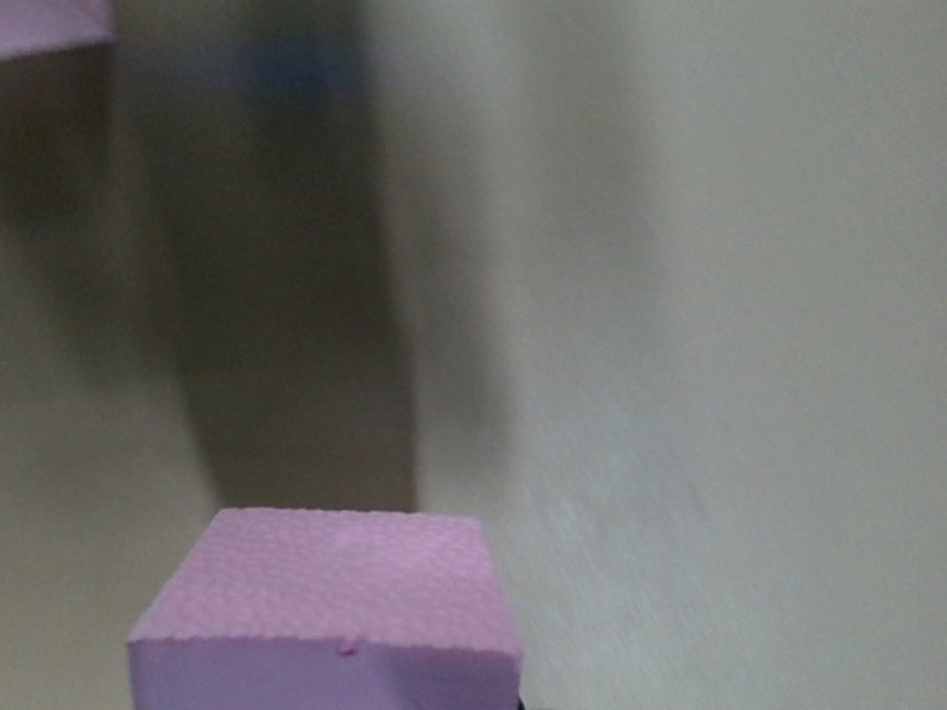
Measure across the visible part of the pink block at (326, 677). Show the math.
Physical size ≈ 6.1 cm
Edge pixels: (132, 677), (518, 677)
Size in the image = 518 - 132 = 386 px
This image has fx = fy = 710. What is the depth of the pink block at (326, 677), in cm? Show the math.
Depth = focal length * physical size / size in the image = 710 * 6.1 / 386 = 11.2 cm
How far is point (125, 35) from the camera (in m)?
0.211
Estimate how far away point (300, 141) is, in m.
0.212
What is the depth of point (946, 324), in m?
0.205
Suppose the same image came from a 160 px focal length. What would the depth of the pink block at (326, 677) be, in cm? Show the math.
Depth = focal length * physical size / size in the image = 160 * 6.1 / 386 = 2.5 cm
